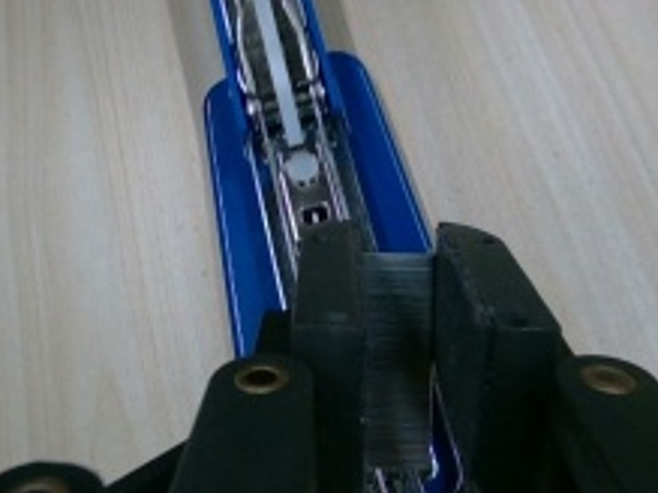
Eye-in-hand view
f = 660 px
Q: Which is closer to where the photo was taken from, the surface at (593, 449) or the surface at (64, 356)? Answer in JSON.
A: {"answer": "surface at (593, 449)"}
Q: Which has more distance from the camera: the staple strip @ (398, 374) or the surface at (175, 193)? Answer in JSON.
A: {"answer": "surface at (175, 193)"}
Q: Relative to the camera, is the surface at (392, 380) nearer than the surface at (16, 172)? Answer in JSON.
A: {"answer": true}
